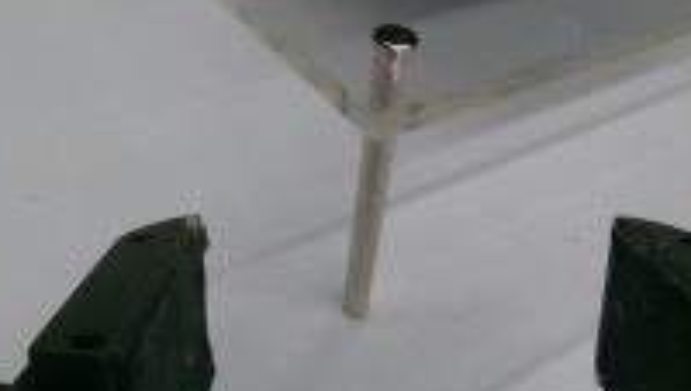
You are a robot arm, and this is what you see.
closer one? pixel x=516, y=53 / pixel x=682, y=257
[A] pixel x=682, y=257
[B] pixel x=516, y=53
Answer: A
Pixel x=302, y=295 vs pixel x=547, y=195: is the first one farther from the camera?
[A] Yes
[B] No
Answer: B
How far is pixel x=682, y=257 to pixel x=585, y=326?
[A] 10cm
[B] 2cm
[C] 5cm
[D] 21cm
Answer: A
